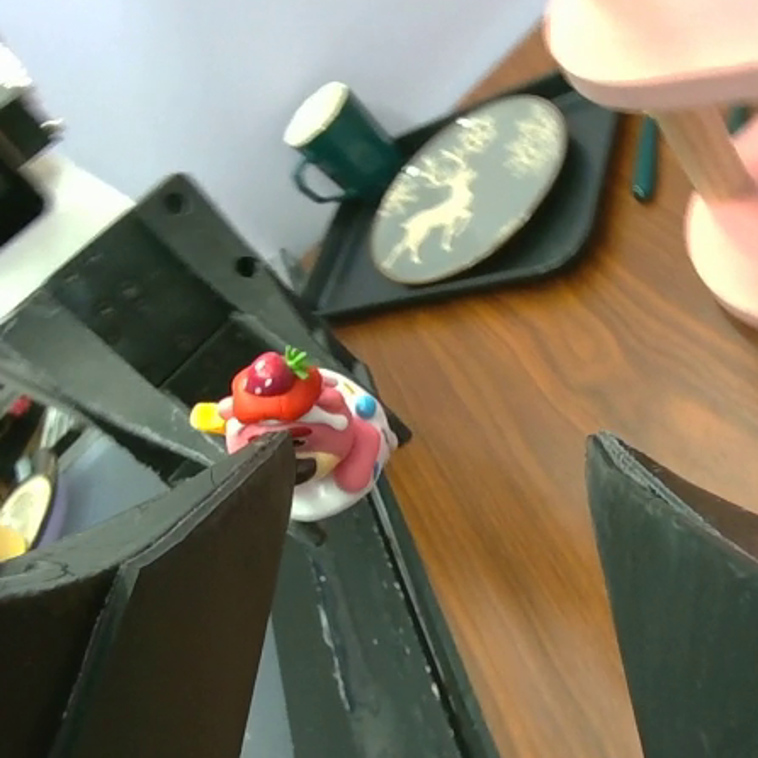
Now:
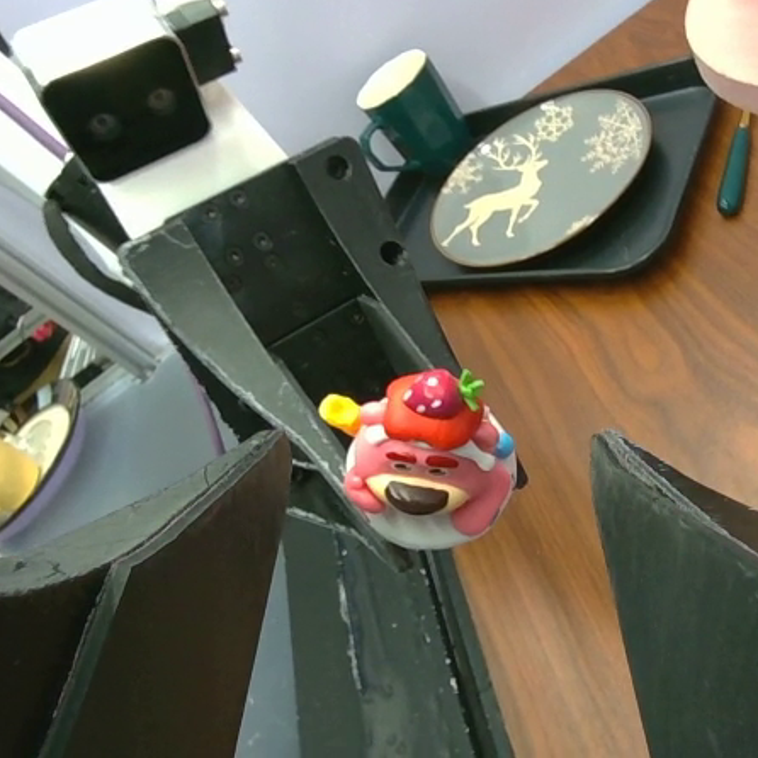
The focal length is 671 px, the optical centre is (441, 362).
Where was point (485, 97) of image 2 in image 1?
[412, 118]
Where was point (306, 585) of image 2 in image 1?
[290, 615]
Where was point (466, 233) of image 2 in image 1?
[407, 252]
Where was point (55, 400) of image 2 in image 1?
[34, 471]
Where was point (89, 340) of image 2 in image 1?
[59, 407]
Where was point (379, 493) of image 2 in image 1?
hidden
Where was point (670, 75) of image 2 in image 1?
hidden
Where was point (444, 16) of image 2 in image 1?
[360, 46]
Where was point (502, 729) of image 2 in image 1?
[484, 726]
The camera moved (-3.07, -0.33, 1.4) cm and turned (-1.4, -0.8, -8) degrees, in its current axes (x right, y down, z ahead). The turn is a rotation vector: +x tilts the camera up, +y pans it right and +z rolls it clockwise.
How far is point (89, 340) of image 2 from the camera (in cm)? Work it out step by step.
In image 1: (59, 407)
Lens distortion: small
With the camera's turn undone = (59, 407) rotated by (1.4, 0.8, 8) degrees = (70, 338)
Parallax in x = 70 - 89 = -19 px
Pixels from centre = 70 - 441 = -371 px
Depth = (focal length × move right - pixels from centre × move ahead) / parallax = (671 × (-3.07) - (-371) × 1.4) / (-19) = (-2059.97 - (-519.4)) / (-19) = -1540.57 / (-19) = 81.1 cm
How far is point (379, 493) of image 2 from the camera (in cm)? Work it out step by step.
In image 1: hidden, so can't triangulate
Depth by eye ≈ 14.3 cm
